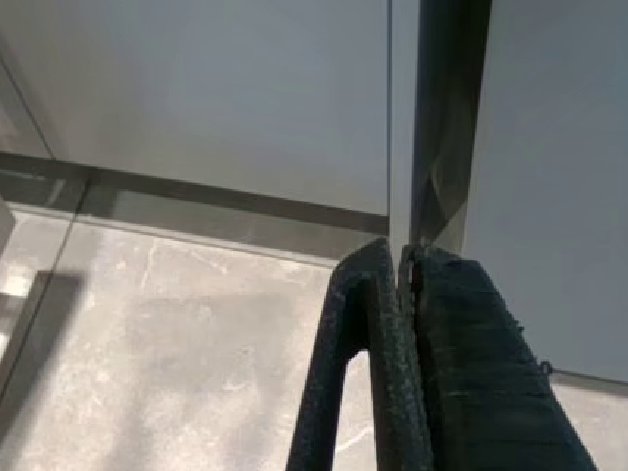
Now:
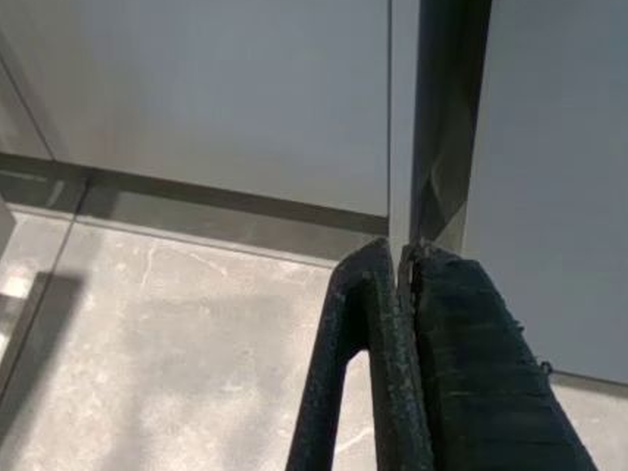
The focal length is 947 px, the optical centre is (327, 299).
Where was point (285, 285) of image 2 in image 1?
[286, 284]
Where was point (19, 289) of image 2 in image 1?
[19, 288]
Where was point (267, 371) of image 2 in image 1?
[268, 371]
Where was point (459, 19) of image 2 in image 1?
[461, 18]
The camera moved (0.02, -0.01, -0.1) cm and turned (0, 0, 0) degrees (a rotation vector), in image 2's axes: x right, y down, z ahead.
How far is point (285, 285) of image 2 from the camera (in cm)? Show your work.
Same point in image 1: (286, 284)
Lens distortion: small
With the camera's turn undone = (286, 284) rotated by (0, 0, 0) degrees = (286, 284)
Shift in x = 286 − 285 = 1 px, too small to triangulate
Depth ≈ 91.8 cm
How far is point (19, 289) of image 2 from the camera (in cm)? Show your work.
Same point in image 1: (19, 288)
Lens distortion: small
With the camera's turn undone = (19, 288) rotated by (0, 0, 0) degrees = (19, 288)
Shift in y = 288 − 289 = -1 px, too small to triangulate
Depth ≈ 93.4 cm
